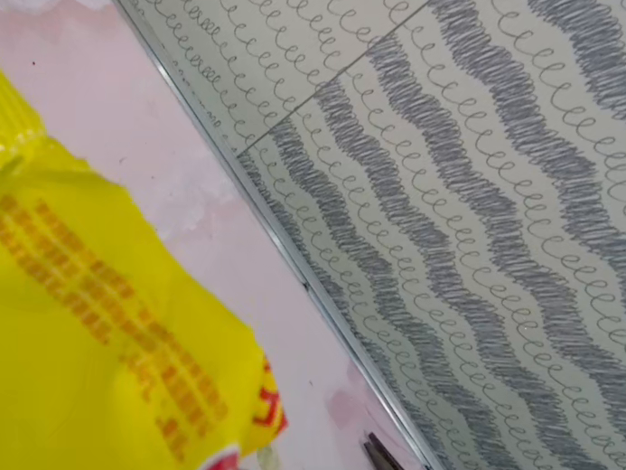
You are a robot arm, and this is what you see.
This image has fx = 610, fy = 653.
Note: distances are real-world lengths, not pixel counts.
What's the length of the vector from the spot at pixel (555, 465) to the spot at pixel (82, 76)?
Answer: 46.5 cm
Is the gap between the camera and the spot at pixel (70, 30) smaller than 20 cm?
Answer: no
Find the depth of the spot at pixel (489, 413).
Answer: 55.3 cm
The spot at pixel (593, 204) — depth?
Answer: 44.6 cm
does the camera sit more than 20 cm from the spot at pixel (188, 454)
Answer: no
